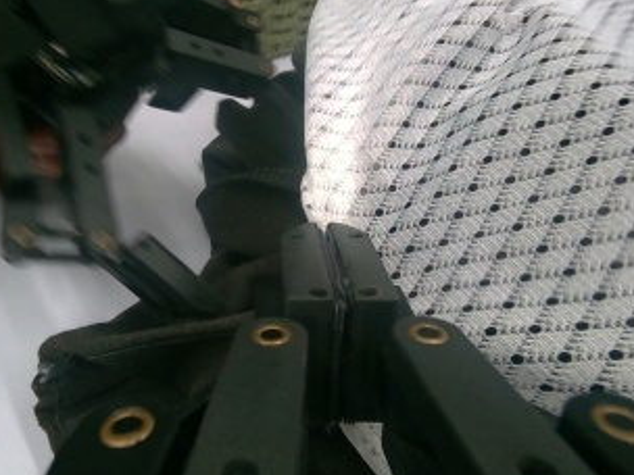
Input: Determine whether the surface at (190, 190) is positioned farther from the camera than the surface at (443, 353). Yes or no?
Output: Yes.
Input: Determine whether the surface at (11, 403) is positioned farther from the camera than the surface at (167, 184). Yes or no?
Output: No.
Input: Determine whether the surface at (46, 82) is positioned farther from the camera than the surface at (130, 209). Yes or no?
Output: No.
Input: Give me the range from the camera to the surface at (318, 348). Reply in plain English.
Output: Somewhere near 0.081m.
Input: The surface at (130, 209) from the surface at (11, 403), distance? Reply in plain English.
Output: Somewhere around 0.110m.
Input: From the surface at (190, 190), how far is the surface at (167, 184)? Reply in plain English.
Output: The distance is about 0.014m.
Input: What is the Euclidean distance between the surface at (46, 82) and the surface at (318, 348)? Reply in plain English.
Output: About 0.119m, straight-line.
